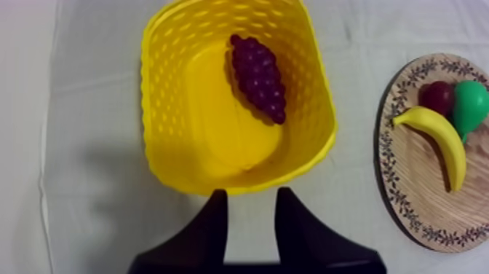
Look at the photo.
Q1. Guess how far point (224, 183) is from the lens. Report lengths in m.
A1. about 0.320 m

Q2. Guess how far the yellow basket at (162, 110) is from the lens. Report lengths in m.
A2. about 0.323 m

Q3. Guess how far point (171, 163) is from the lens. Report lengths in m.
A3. about 0.309 m

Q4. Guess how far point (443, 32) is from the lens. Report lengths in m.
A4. about 0.392 m

